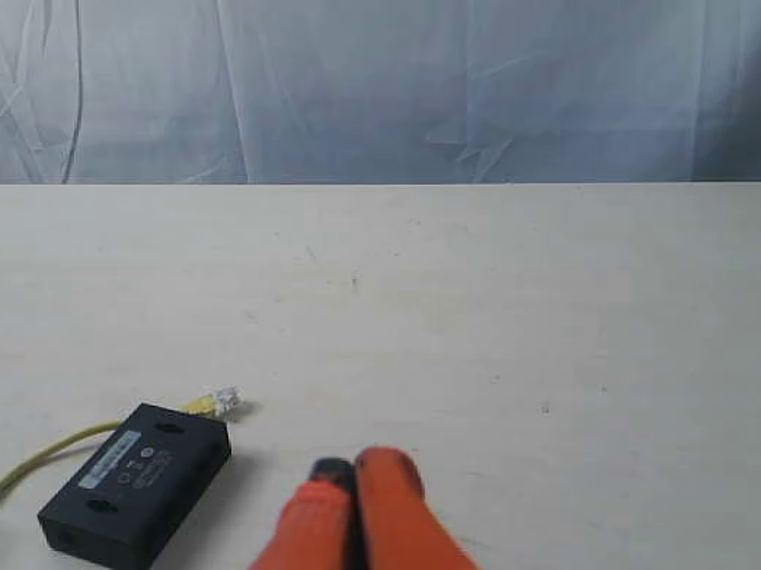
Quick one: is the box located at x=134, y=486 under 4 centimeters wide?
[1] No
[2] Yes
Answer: [1] No
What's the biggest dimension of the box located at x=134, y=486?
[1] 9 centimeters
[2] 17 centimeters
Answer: [1] 9 centimeters
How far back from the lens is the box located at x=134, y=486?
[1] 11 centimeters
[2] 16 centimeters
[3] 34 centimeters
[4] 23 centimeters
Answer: [3] 34 centimeters
